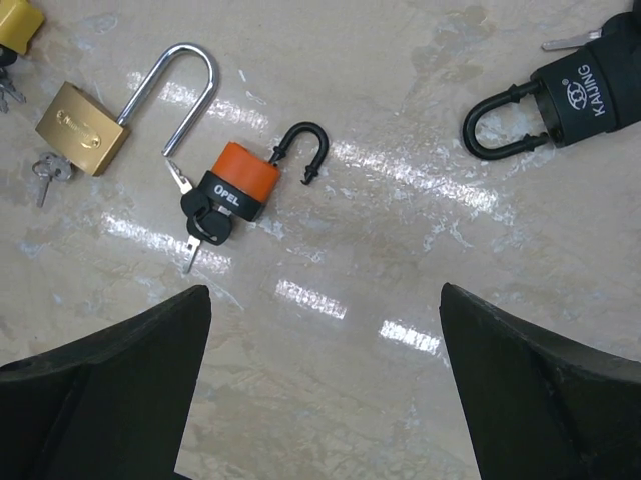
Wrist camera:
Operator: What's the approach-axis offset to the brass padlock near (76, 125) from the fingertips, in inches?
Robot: 6.7in
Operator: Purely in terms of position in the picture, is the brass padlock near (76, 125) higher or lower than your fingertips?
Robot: higher
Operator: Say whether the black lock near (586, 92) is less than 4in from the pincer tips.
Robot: nope
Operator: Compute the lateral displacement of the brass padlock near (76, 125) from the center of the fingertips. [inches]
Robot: left: 7.3in
